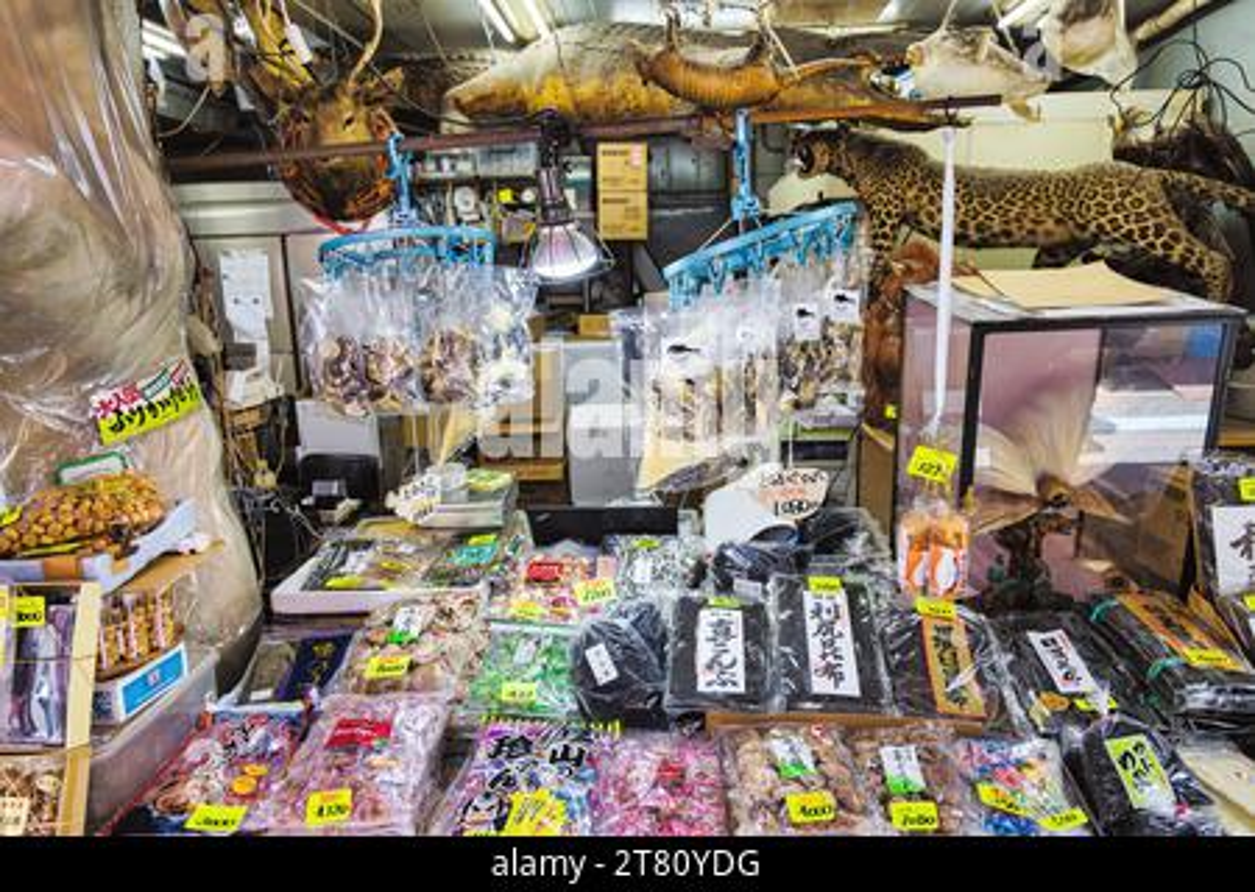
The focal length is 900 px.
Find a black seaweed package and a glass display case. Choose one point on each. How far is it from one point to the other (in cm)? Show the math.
Black seaweed package: at (1136, 781), depth ≈ 126.6 cm
Glass display case: at (1063, 436), depth ≈ 176.7 cm
Gap across the image ≈ 51.4 cm
Depth gap = 176.7 − 126.6 = 50.1 cm
Distance = √(gap across the image² + depth gap²) = √(51.4² + 50.1²) = 71.8 cm
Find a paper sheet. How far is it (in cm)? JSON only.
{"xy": [1063, 288], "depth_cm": 168.8}
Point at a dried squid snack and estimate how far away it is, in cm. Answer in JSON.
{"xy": [363, 767], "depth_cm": 132.5}
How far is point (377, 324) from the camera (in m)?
1.655
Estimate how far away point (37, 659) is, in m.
1.288
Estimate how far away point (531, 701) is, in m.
1.483
